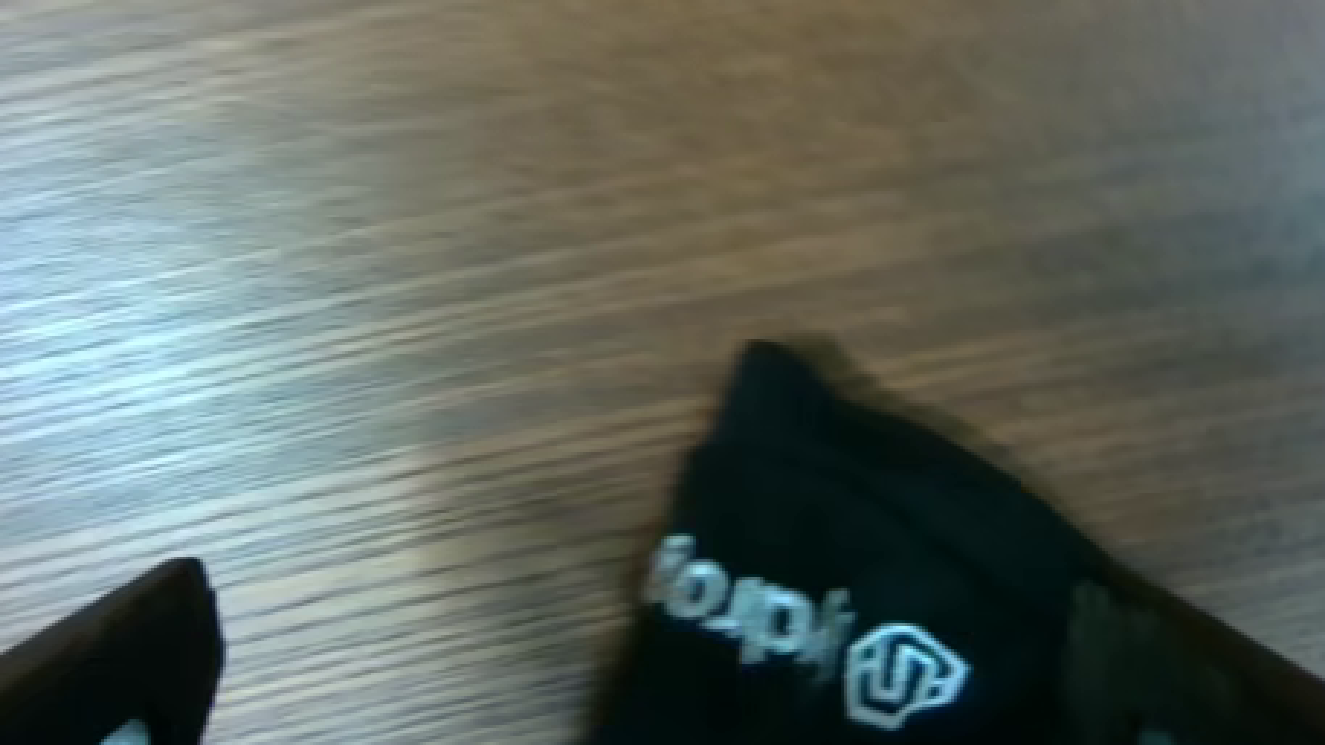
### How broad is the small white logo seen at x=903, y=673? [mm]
16 mm

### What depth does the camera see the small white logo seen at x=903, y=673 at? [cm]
13.4 cm

